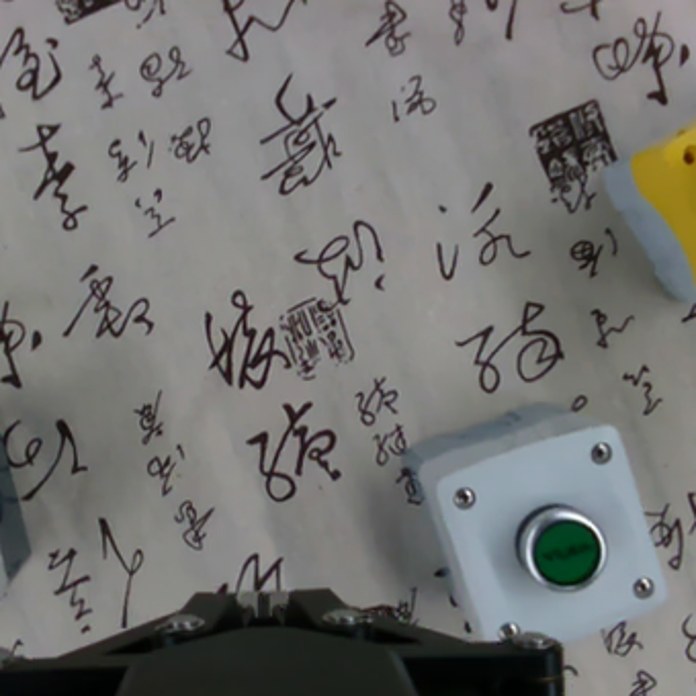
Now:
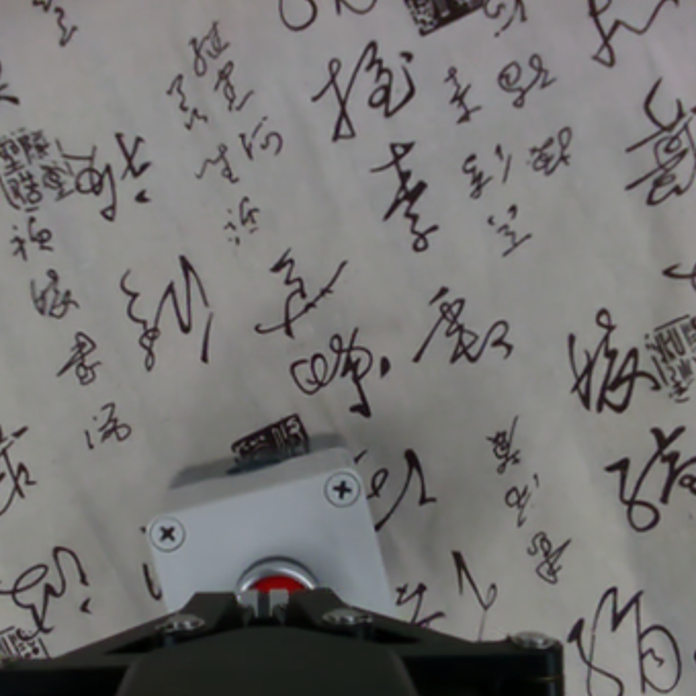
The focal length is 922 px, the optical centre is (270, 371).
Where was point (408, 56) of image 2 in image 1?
[54, 42]
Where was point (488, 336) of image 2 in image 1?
[130, 313]
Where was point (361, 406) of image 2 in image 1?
[12, 377]
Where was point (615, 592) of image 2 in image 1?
[256, 559]
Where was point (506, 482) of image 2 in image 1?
[149, 452]
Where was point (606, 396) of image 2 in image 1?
[247, 372]
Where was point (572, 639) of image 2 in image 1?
hidden
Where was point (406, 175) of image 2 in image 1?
[53, 156]
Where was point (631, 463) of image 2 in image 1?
[269, 437]
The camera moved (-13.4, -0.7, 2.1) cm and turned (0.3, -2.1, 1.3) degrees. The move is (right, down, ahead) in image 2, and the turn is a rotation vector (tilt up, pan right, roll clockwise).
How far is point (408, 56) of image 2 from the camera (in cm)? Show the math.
In image 1: (54, 42)
Lens distortion: small
With the camera's turn undone = (54, 42) rotated by (-0.3, 2.1, -1.3) degrees = (82, 55)
Disparity in x = 82 - 408 = -326 px
Pixels from centre = 82 - 270 = -188 px
Depth = (focal length * move right - pixels from centre * move ahead) / disparity = (922 * (-13.4) - (-188) * 2.1) / (-326) = (-12354.8 - (-394.8)) / (-326) = -11960 / (-326) = 36.7 cm
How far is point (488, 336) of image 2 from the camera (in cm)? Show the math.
In image 1: (130, 313)
Lens distortion: small
With the camera's turn undone = (130, 313) rotated by (-0.3, 2.1, -1.3) degrees = (163, 321)
Disparity in x = 163 - 488 = -325 px
Pixels from centre = 163 - 270 = -107 px
Depth = (focal length * move right - pixels from centre * move ahead) / disparity = (922 * (-13.4) - (-107) * 2.1) / (-325) = (-12354.8 - (-224.7)) / (-325) = -12130.1 / (-325) = 37.3 cm
